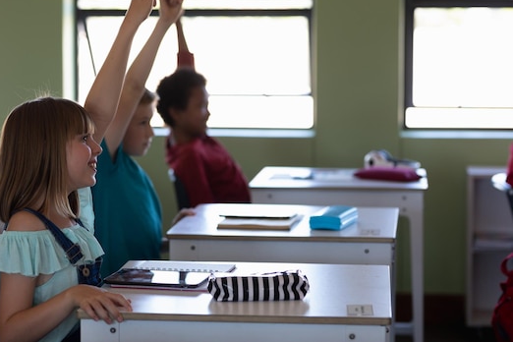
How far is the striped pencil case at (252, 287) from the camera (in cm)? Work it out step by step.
Endpoints: (207, 289), (310, 285)
Real size ≈ 22.1 cm
Size in pixels = √((310 − 207)² + (289 − 285)²) = 103 px
Focal length ≈ 950 px
Depth = focal length × real size / size in pixels = 950 × 22.1 / 103 = 203.8 cm
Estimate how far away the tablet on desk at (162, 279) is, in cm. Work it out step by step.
Endpoints: (106, 277), (207, 281)
Real size ≈ 23.5 cm
Size in pixels = √((207 − 106)² + (281 − 277)²) = 101 px
Depth = focal length × real size / size in pixels = 950 × 23.5 / 101 = 221.0 cm
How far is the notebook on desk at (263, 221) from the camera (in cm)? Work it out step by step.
Endpoints: (218, 223), (297, 222)
Real size ≈ 26.7 cm
Size in pixels = √((297 − 218)² + (223 − 222)²) = 79 px
Depth = focal length × real size / size in pixels = 950 × 26.7 / 79 = 321.1 cm
